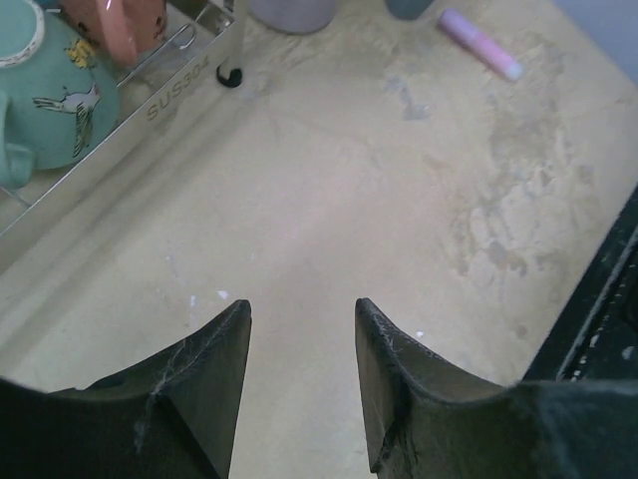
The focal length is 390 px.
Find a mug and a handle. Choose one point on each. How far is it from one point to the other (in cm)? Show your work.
Mug: pixel (58, 94), depth ≈ 20.8 cm
Handle: pixel (118, 30), depth ≈ 22.3 cm
Offset across the image ≈ 4.9 cm
Depth offset = 22.3 − 20.8 = 1.5 cm
Straight-line distance = √(offset across the image² + depth offset²) = √(4.9² + 1.5²) = 5.1 cm
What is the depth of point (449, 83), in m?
0.436
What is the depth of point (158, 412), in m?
0.064
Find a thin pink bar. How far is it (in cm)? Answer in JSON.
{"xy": [453, 22], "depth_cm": 44.8}
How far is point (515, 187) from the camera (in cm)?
41.6
